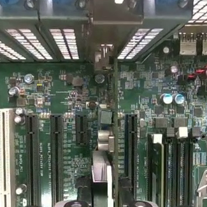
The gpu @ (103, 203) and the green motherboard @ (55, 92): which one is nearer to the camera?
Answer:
gpu
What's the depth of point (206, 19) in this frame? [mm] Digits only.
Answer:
167
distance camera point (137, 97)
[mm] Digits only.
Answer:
211
